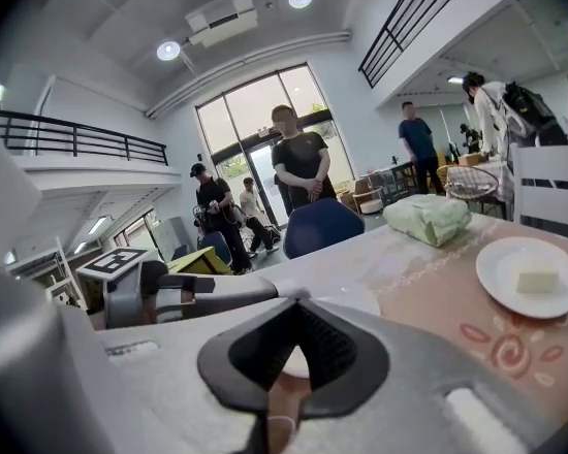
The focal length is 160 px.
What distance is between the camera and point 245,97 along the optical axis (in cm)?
351.6

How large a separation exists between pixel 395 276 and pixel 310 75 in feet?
17.155

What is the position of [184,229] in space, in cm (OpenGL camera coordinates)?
(-295.9, -9.8, -426.8)

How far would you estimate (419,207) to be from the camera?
0.222m

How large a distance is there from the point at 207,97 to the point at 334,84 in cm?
354.7

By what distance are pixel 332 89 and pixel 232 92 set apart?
275.8cm

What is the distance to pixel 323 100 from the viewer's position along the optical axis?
3.362 meters

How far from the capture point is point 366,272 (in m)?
0.233

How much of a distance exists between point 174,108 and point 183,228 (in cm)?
366.4

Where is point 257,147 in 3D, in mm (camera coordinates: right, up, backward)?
(-725, 2114, -3837)

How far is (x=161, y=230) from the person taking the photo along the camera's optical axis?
146.35 inches

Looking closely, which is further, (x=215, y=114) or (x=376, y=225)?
(x=215, y=114)

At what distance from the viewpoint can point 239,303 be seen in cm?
11.9

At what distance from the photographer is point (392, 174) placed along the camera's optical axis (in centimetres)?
246.1

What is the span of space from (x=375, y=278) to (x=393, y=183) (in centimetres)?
323.2

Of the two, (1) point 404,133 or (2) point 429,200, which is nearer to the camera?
(2) point 429,200

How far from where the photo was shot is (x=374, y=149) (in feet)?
10.670

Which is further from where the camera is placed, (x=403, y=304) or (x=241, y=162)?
(x=241, y=162)

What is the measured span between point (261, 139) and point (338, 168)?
2.174 meters

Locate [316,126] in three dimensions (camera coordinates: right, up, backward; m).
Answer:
(0.830, 2.677, -3.617)

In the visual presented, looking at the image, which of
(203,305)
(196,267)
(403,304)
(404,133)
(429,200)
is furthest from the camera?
(404,133)

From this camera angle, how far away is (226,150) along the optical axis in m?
3.930

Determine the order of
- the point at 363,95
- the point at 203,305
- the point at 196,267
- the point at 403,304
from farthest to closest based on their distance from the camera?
the point at 363,95, the point at 196,267, the point at 403,304, the point at 203,305
